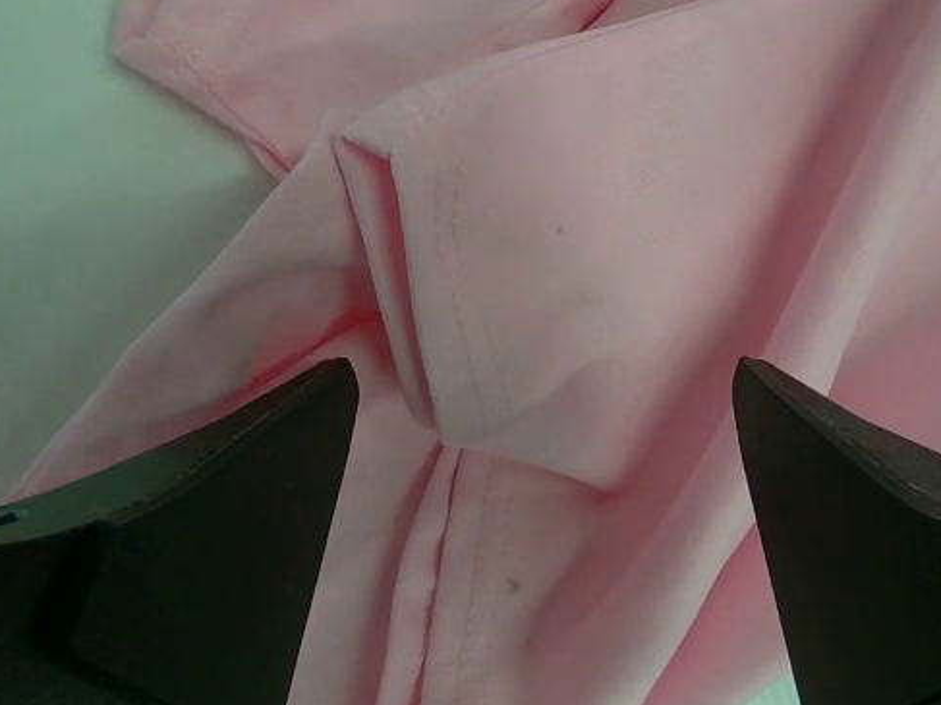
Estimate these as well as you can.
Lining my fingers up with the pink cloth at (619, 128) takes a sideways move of 1.7 centimetres to the right.
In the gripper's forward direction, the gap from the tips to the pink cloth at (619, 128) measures 5.4 centimetres.
